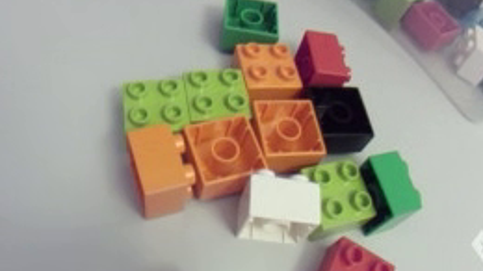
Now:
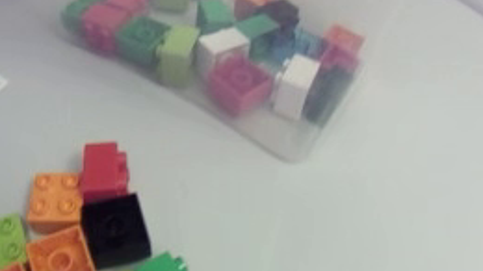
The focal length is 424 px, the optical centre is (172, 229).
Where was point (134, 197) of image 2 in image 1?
[357, 92]
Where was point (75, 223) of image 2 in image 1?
[303, 97]
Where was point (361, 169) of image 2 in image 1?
out of view
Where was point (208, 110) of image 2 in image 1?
[410, 48]
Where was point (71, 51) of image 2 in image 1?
out of view
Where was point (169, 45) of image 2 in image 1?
out of view
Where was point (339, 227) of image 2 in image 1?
out of view
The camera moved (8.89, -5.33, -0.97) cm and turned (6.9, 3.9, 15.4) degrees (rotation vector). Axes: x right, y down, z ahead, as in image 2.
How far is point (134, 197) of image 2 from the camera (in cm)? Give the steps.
In image 1: (357, 92)
Lens distortion: too large to triangulate
Depth ~ 23.0 cm
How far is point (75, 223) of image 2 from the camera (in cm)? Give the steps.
In image 1: (303, 97)
Lens distortion: too large to triangulate
Depth ~ 23.0 cm
